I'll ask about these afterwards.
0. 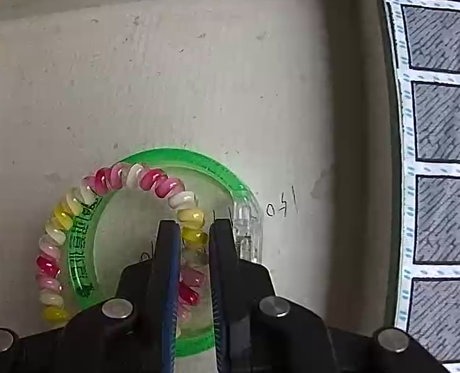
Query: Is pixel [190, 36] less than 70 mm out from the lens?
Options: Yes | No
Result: No
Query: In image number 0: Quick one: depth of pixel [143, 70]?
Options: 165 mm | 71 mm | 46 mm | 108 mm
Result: 165 mm
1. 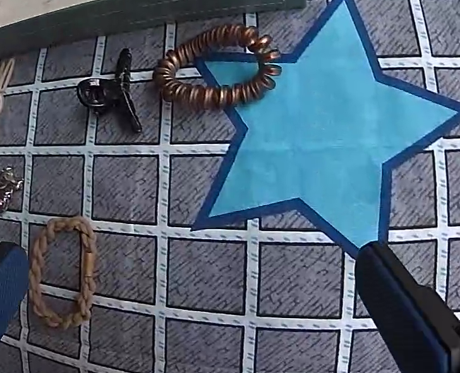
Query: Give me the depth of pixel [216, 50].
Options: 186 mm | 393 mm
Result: 186 mm
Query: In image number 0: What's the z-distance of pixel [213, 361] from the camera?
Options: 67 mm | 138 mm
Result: 138 mm
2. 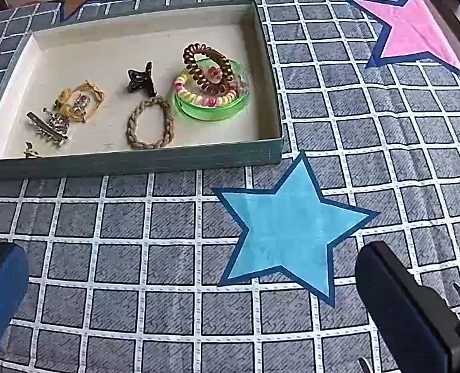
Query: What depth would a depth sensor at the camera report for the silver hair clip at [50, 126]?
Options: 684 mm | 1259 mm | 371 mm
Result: 371 mm
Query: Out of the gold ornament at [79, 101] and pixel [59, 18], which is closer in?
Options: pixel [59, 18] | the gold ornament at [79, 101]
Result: the gold ornament at [79, 101]
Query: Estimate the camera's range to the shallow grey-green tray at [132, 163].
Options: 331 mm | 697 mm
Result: 331 mm
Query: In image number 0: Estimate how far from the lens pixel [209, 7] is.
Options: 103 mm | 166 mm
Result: 166 mm
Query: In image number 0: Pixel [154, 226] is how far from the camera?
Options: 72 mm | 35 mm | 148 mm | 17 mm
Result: 148 mm
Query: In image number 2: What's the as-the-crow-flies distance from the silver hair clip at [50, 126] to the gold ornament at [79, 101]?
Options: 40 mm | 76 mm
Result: 40 mm
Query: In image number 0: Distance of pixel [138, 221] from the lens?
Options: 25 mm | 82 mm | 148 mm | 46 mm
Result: 148 mm
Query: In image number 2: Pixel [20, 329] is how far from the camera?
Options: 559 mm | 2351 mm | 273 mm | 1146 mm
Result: 273 mm
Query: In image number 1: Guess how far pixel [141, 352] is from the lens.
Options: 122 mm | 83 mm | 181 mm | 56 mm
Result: 181 mm
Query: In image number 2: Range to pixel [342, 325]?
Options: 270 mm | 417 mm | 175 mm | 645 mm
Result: 270 mm
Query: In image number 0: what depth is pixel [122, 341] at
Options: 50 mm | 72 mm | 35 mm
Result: 72 mm
